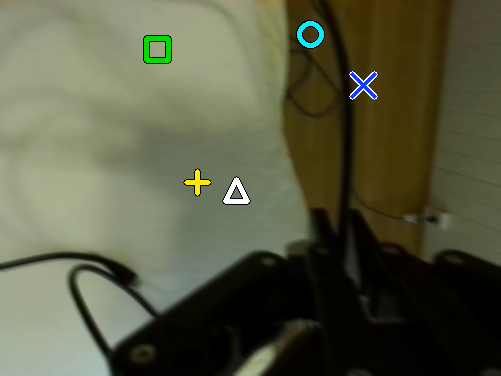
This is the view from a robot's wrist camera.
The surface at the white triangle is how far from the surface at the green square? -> The surface at the white triangle lies at a distance from the surface at the green square of about 0.13 meters.
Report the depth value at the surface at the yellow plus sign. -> In camera coordinates, the surface at the yellow plus sign has a depth of 0.33 meters.
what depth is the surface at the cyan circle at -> From the viewpoint of this photo, the surface at the cyan circle is 1.33 meters away.
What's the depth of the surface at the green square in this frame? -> The camera sees the surface at the green square at a depth of 0.31 meters.
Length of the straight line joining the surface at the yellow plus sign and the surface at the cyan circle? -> Going straight from the surface at the yellow plus sign to the surface at the cyan circle covers 1.16 meters.
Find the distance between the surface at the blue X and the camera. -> Relative to the camera, the surface at the blue X sits at a depth of 1.44 meters.
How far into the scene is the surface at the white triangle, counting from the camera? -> The camera is separated from the surface at the white triangle by 0.35 meters.
